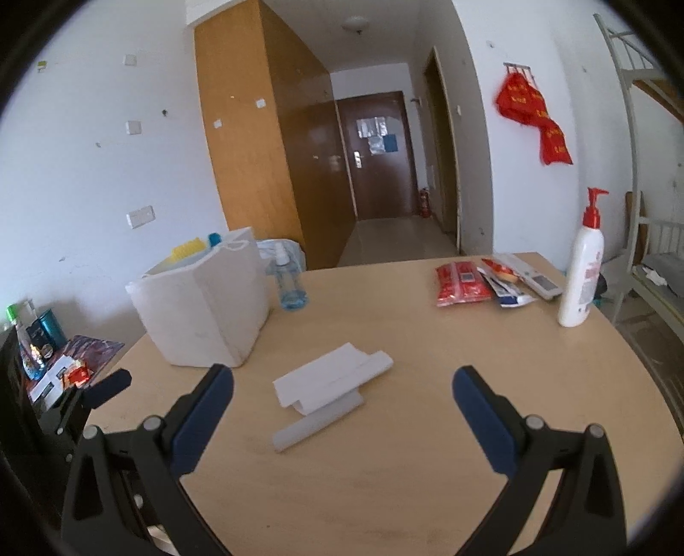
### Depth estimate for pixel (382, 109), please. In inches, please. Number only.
124.4

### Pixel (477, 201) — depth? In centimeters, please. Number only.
160.4

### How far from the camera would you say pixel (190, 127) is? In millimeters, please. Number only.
1291

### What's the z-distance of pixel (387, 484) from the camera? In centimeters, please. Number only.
17.3

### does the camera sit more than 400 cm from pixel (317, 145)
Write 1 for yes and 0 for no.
0

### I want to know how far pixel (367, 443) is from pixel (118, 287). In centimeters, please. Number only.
127.1

